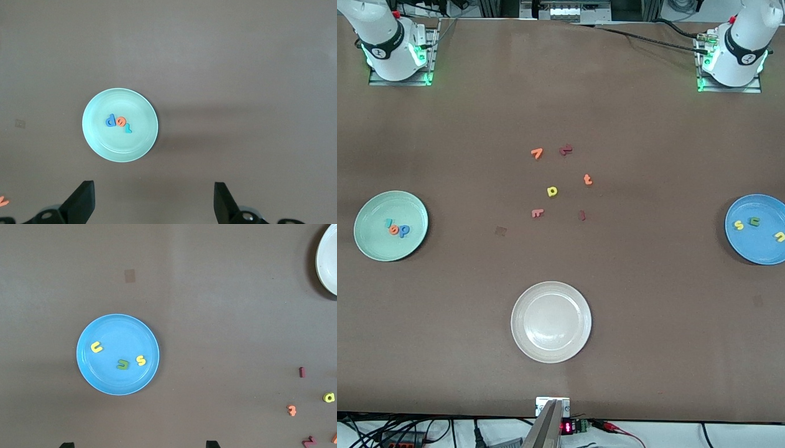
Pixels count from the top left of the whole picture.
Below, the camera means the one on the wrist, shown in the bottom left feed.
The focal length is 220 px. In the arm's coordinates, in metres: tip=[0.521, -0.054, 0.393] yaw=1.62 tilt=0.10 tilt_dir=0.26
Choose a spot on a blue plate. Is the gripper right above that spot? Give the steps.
Blue plate: pixel (109, 384)
Going straight down, the gripper lands at: (148, 358)
Offset right in the image ≈ -0.100 m
Offset up in the image ≈ -0.062 m
Image right, in the arm's axes = (cos(yaw), sin(yaw)) = (cos(1.62), sin(1.62)) = (-0.049, 0.999)
Image up, in the arm's axes = (-sin(yaw), cos(yaw)) = (-0.999, -0.049)
Move = offset right × image right + offset up × image up = -0.100 × (-0.049, 0.999) + (-0.062) × (-0.999, -0.049) = (0.067, -0.097) m
New position = tip + move = (0.521, -0.054) + (0.067, -0.097) = (0.588, -0.151) m
Distance to move = √(0.067² + (-0.097)²) = 0.118 m
Lined up (within 0.02 m)? 0.118 ≥ 0.02, so no
